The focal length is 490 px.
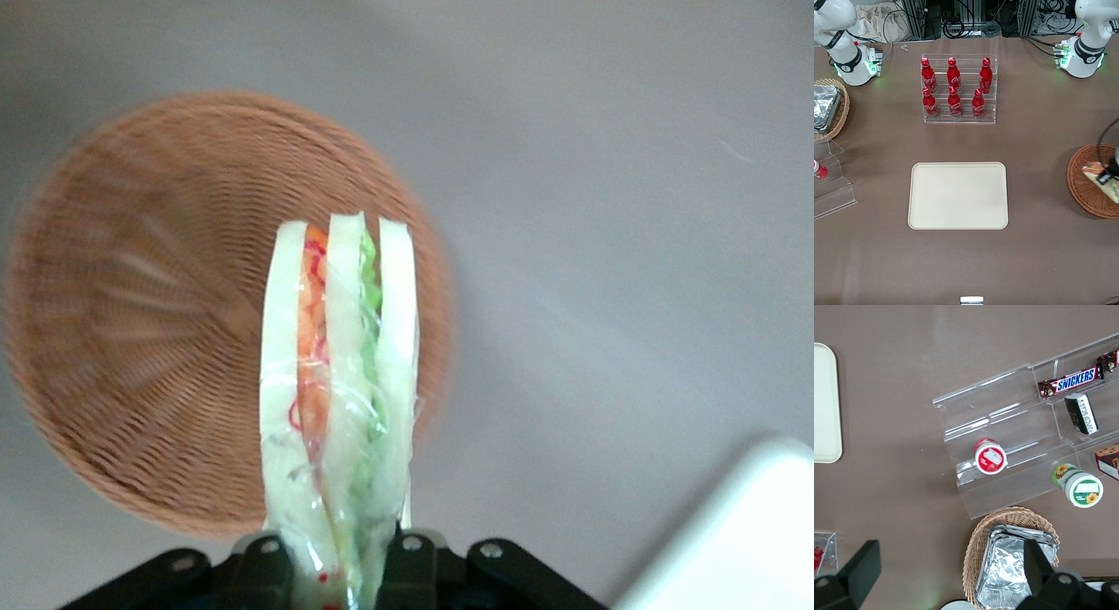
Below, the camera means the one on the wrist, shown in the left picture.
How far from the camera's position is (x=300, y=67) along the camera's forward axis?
0.348 metres

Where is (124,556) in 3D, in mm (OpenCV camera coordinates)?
(-219, 188, 377)

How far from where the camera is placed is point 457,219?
36.0cm

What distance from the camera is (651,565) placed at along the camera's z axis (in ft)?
1.249

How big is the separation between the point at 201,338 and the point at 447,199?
0.205 meters

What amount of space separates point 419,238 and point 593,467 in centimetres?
22.2

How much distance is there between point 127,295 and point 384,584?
1.037 ft

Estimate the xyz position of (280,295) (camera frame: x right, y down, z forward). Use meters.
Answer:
(-0.034, -0.004, 0.130)

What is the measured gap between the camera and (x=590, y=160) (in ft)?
1.159

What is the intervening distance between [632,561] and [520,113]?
0.349m

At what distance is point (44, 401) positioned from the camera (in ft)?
1.008

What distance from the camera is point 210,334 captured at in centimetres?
35.9

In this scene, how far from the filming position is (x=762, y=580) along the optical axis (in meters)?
0.376

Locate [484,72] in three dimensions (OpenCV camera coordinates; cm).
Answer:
(5.2, -17.0, 34.9)

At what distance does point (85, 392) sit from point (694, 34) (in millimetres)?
486

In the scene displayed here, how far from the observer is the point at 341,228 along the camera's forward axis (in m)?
0.139

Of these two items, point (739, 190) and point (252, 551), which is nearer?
point (252, 551)

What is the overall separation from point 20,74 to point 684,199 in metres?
0.480

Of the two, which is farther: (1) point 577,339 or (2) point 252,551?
(1) point 577,339

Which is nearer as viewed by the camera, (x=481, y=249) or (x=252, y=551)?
(x=252, y=551)

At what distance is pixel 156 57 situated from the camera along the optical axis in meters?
0.346
